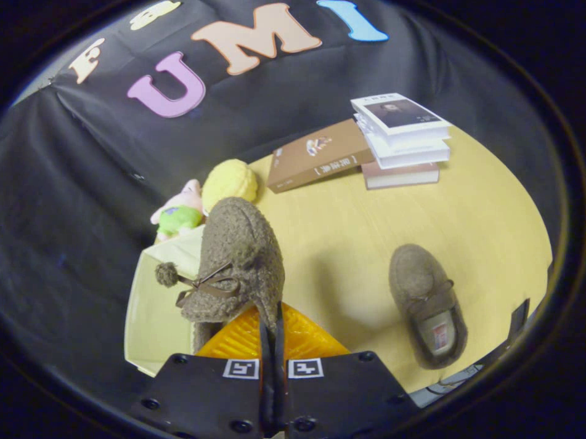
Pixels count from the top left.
- depth of the tabletop at (368,238) (millimeters): 339
- closer: the box at (152,306) or the spot at (214,133): box at (152,306)
- the spot at (405,146) observed depth (millimeters): 341
